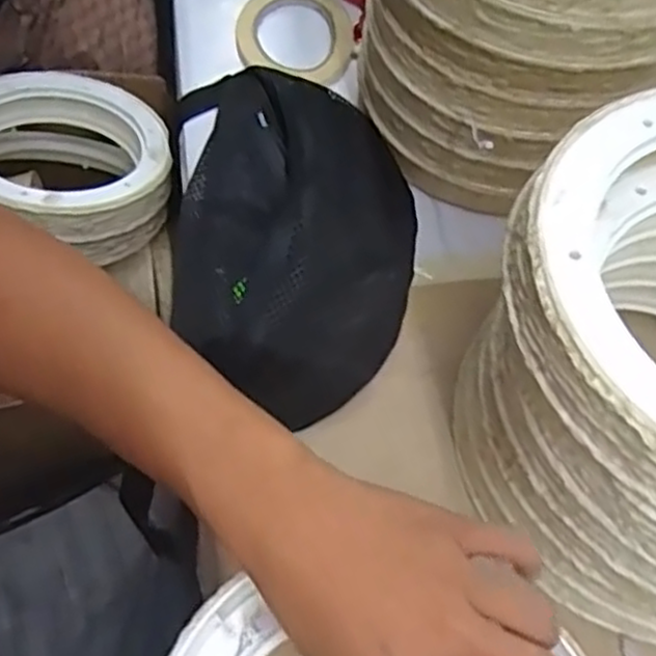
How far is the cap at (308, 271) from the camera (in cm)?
50.0
